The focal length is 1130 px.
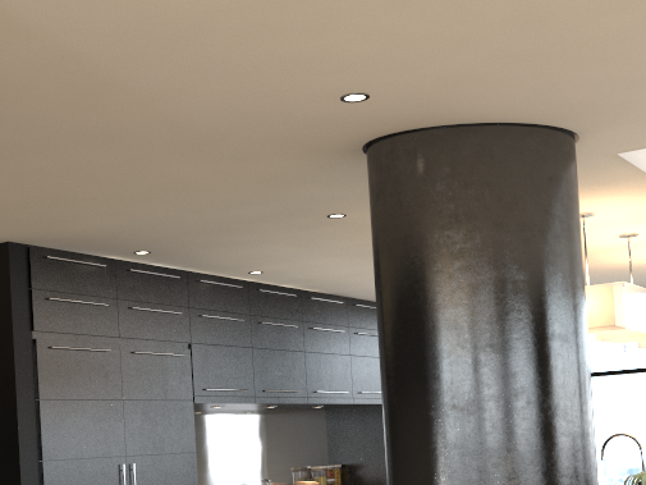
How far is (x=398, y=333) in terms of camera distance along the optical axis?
451cm

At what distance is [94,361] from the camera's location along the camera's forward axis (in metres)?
6.56

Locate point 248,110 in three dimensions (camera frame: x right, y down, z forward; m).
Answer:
(-0.27, -0.47, 4.18)

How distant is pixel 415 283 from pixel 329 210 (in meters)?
1.55

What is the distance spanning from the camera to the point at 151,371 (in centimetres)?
700

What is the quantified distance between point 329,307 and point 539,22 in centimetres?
565

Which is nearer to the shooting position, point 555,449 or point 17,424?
point 555,449

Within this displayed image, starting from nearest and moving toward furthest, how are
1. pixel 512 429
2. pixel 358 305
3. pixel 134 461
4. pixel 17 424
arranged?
pixel 512 429 < pixel 17 424 < pixel 134 461 < pixel 358 305

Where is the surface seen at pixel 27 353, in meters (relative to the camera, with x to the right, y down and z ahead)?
(-1.63, 0.60, 6.13)

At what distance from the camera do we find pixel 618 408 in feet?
33.8

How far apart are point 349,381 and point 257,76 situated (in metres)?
5.61

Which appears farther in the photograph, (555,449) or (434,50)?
(555,449)

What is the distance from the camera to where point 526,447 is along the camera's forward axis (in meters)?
4.37

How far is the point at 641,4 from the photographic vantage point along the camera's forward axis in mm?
3465

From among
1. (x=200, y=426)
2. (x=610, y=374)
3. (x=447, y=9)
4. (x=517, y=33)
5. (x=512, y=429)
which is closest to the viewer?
(x=447, y=9)

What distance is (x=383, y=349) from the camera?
4586 mm

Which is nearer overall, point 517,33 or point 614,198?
point 517,33

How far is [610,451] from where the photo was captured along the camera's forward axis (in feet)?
33.8

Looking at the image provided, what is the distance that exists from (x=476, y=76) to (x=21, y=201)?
235 centimetres

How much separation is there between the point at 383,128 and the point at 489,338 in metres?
0.92

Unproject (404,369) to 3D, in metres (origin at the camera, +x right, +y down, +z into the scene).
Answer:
(0.32, 0.50, 4.47)

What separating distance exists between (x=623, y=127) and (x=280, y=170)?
1.45m

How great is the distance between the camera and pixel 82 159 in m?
4.66
